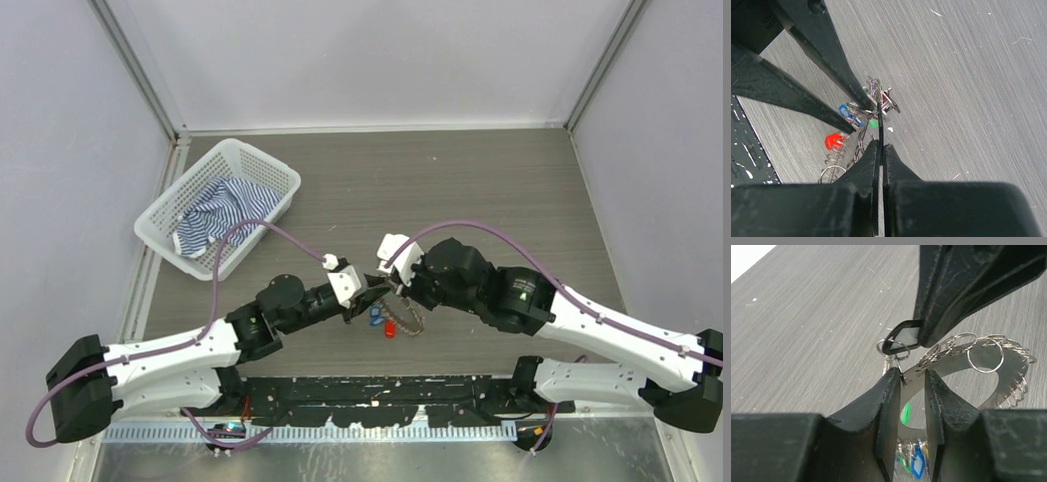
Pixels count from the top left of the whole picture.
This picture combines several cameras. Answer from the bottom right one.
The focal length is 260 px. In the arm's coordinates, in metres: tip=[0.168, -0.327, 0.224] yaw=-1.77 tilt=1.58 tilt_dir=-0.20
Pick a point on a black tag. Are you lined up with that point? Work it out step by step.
Black tag: at (901, 334)
Spot straight below the gripper: (913, 380)
Offset right in the image ~ 0.000 m
Offset up in the image ~ 0.007 m
Image right, in the arm's axes = (cos(yaw), sin(yaw)) = (cos(-1.77), sin(-1.77)) = (-0.198, -0.980)
Image up, in the arm's axes = (-sin(yaw), cos(yaw)) = (0.980, -0.198)
Move = offset right * image right + offset up * image up = 0.000 * (-0.198, -0.980) + 0.007 * (0.980, -0.198) = (0.007, -0.001) m
Target = tip + move = (0.168, -0.327) + (0.007, -0.001) = (0.175, -0.328) m
Distance to move = sqrt(0.007**2 + (-0.001)**2) = 0.007 m
Lined up (within 0.02 m)? 0.007 < 0.02, so yes
